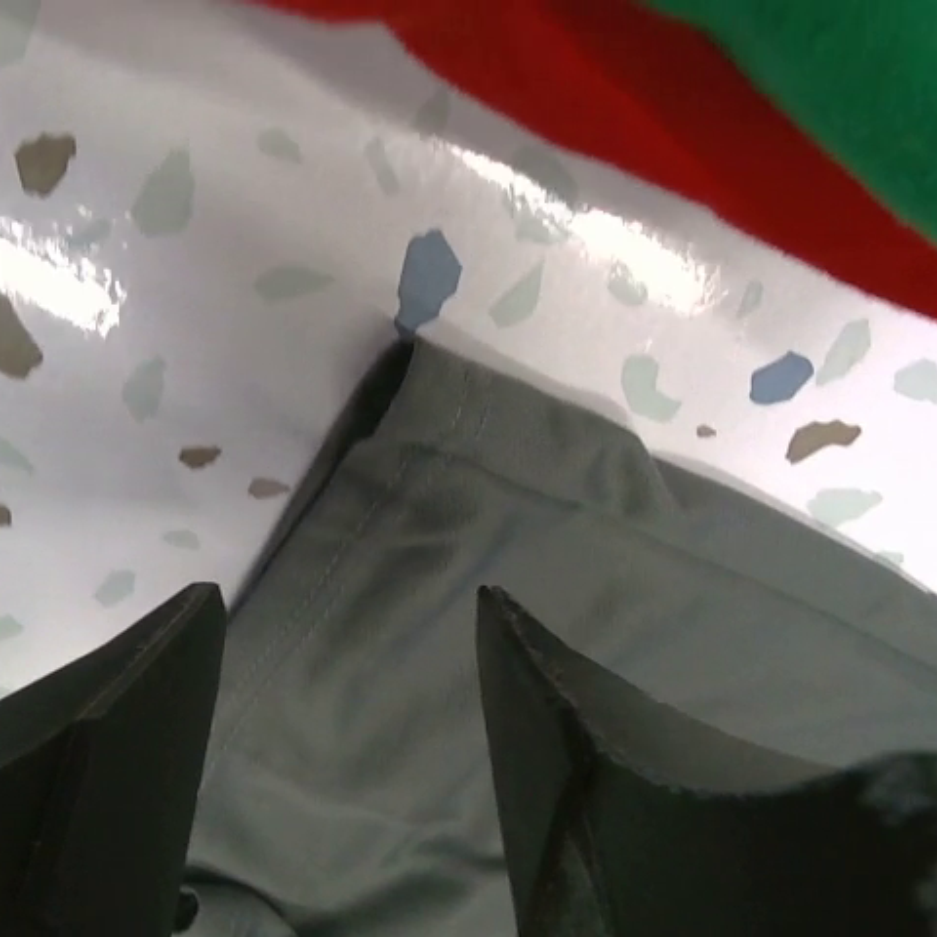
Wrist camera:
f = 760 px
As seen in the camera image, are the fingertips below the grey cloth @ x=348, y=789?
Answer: No.
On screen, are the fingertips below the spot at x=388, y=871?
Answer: No.
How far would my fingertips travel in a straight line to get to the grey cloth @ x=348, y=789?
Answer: 9.0 cm.
